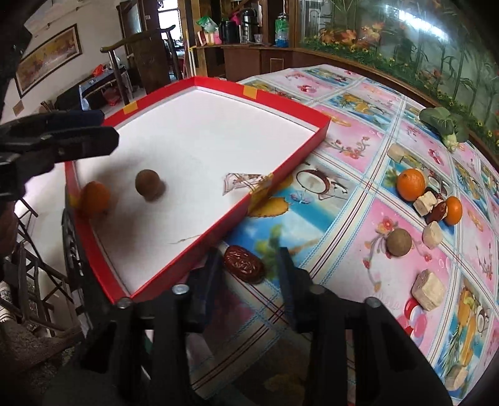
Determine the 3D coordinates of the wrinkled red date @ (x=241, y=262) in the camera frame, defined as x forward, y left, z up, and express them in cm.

(11.1, 0.3, -3.4)

